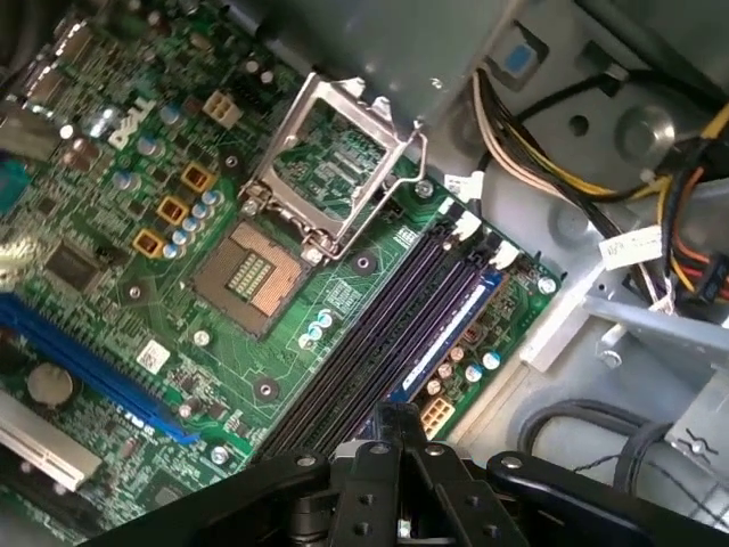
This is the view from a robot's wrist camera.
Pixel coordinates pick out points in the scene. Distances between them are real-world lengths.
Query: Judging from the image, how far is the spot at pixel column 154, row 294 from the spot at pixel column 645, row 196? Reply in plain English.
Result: Around 22.4 centimeters, point to point.
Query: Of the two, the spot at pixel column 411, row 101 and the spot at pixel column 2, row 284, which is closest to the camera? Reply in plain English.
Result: I'd say the spot at pixel column 411, row 101.
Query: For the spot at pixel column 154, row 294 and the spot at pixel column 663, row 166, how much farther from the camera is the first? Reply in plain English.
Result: 2.9 centimeters farther.
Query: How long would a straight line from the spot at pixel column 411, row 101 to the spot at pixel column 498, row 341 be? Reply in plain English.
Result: They're about 11.5 centimeters apart.
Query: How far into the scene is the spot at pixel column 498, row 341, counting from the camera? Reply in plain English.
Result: Estimated at 21.1 centimeters.
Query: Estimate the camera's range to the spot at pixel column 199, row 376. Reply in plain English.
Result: Estimated at 21.0 centimeters.
